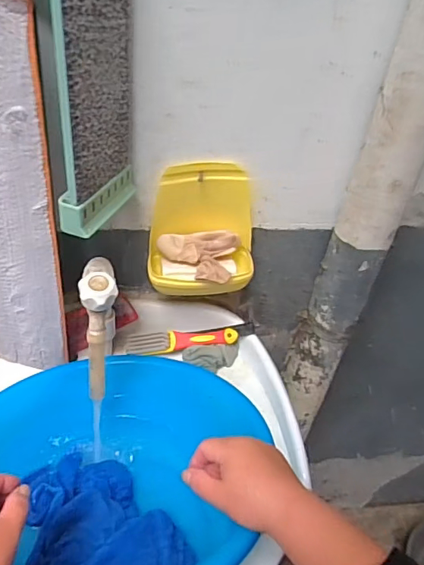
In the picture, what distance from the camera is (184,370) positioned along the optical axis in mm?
692

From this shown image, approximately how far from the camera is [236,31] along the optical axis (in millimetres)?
509

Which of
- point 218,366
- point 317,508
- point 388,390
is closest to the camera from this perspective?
point 317,508

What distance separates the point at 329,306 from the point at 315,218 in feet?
0.424

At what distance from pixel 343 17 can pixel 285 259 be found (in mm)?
343

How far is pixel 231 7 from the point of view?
0.492 m

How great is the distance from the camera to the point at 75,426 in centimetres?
67.9

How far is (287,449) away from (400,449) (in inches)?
26.90

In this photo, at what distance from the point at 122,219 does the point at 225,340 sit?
234 mm

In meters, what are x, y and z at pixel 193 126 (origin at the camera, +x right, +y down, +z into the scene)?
(-0.023, -0.194, 0.578)

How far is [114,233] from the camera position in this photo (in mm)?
662

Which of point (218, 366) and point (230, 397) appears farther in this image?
point (218, 366)

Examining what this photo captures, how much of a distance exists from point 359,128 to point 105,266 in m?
0.363

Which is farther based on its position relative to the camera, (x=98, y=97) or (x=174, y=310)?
(x=174, y=310)

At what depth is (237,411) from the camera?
61.1cm

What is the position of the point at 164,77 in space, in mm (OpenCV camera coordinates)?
(-55, -235, 529)

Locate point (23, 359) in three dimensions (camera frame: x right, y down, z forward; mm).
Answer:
(-274, 112, 688)

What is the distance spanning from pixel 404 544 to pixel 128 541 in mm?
959

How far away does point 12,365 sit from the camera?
73.9cm

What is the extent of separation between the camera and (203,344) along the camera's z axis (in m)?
0.716

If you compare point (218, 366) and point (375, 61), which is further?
point (218, 366)

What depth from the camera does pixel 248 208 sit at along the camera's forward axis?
0.644 meters

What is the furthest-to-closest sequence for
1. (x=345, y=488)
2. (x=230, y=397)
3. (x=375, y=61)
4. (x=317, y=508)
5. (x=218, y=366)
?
(x=345, y=488) → (x=218, y=366) → (x=230, y=397) → (x=375, y=61) → (x=317, y=508)
